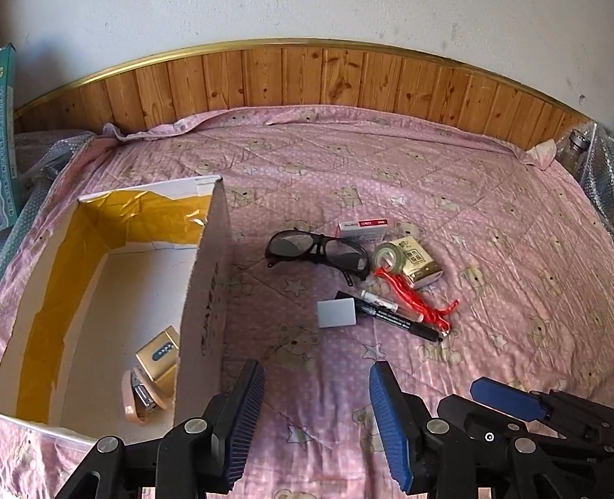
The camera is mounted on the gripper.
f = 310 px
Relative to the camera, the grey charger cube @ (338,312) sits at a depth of 13.3 in.
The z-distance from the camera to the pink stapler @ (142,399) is 10.0 in.
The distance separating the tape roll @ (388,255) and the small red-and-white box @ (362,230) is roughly 2.0 in.
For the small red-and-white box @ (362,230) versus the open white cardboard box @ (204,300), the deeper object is the small red-and-white box.
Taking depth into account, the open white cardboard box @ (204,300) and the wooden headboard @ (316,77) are 23.6 in apart.
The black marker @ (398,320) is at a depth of 13.5 in.
